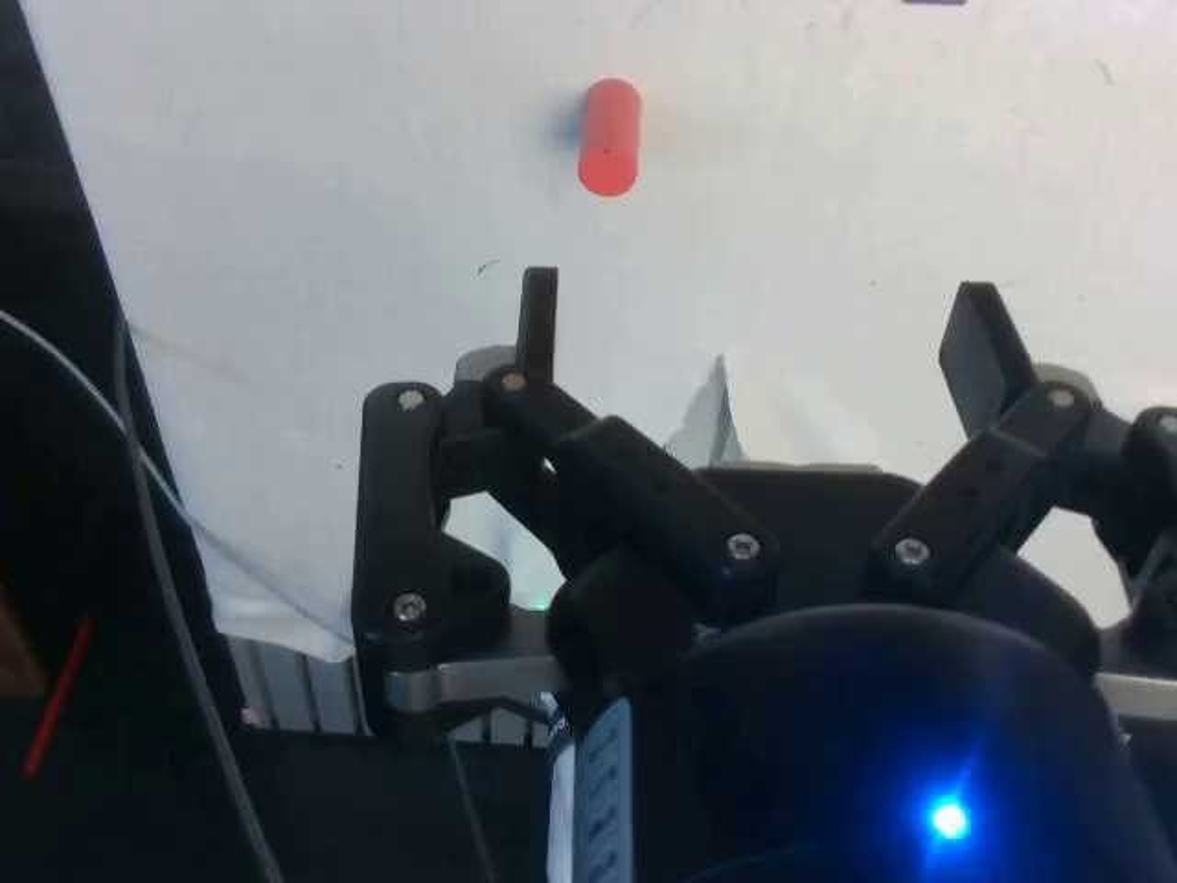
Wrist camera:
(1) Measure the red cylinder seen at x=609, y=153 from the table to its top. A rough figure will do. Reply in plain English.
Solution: The red cylinder seen at x=609, y=153 rises 0.06 m from the table.
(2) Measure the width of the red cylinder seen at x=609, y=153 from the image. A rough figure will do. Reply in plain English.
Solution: A gripper closing on the red cylinder seen at x=609, y=153 needs an opening of about 0.03 m.
